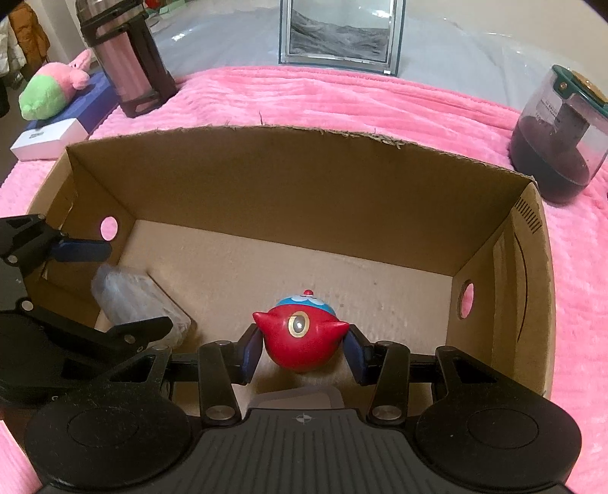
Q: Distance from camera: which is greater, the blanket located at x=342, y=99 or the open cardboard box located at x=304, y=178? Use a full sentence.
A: Measured from the camera, the farther of the blanket located at x=342, y=99 and the open cardboard box located at x=304, y=178 is the blanket.
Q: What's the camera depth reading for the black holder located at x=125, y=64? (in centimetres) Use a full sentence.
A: Looking through the camera, the black holder located at x=125, y=64 is about 31.6 centimetres away.
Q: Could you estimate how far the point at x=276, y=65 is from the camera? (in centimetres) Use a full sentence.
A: From where the picture was taken, the point at x=276, y=65 is about 42.7 centimetres away.
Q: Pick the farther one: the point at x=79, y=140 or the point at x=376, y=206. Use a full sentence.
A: Of the point at x=79, y=140 and the point at x=376, y=206, the camera is farther from the point at x=79, y=140.
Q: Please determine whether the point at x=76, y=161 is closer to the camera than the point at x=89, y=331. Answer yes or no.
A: no
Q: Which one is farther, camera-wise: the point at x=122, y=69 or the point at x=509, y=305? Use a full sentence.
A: Checking the point at x=122, y=69 against the point at x=509, y=305, the farther from the camera turns out to be the point at x=122, y=69.
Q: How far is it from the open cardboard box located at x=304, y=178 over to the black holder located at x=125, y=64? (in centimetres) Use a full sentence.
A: Between the open cardboard box located at x=304, y=178 and the black holder located at x=125, y=64, the distance is 44.1 centimetres.
